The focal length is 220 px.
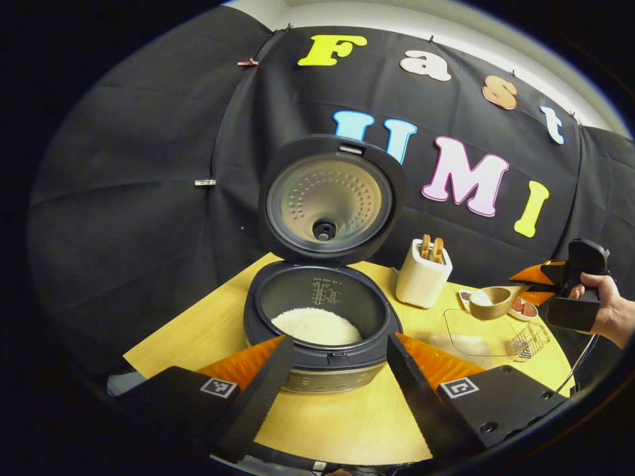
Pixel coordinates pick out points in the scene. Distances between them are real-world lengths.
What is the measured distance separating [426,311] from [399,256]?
1.059 feet

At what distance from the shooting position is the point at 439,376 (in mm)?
69

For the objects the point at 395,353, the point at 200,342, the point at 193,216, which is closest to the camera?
the point at 395,353

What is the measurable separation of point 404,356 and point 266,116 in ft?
3.298

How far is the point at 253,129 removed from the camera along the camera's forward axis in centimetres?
81.7

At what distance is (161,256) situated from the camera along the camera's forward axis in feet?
2.220

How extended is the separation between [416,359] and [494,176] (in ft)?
2.988

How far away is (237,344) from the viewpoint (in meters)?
0.341

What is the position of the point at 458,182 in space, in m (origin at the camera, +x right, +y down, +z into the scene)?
(0.539, -0.255, 0.664)

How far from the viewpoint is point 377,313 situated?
1.035 ft

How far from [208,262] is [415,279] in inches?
36.07

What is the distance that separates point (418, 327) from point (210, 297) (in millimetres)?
535

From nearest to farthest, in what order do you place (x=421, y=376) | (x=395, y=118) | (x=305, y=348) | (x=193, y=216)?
(x=421, y=376) < (x=305, y=348) < (x=395, y=118) < (x=193, y=216)

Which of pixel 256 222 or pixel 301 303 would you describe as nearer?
pixel 301 303

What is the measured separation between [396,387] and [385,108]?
0.989m

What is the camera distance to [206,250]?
923mm

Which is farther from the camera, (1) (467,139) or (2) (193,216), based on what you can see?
(2) (193,216)

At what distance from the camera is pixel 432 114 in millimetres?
610

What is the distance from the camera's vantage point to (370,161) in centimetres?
27.3

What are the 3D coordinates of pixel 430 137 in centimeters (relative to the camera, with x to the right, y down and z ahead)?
(42.2, -45.2, 64.6)

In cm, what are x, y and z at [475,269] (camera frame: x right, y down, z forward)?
(68.0, 15.3, 72.2)

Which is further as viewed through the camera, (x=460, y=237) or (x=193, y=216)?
(x=193, y=216)

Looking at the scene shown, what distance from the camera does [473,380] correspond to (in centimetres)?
5.1
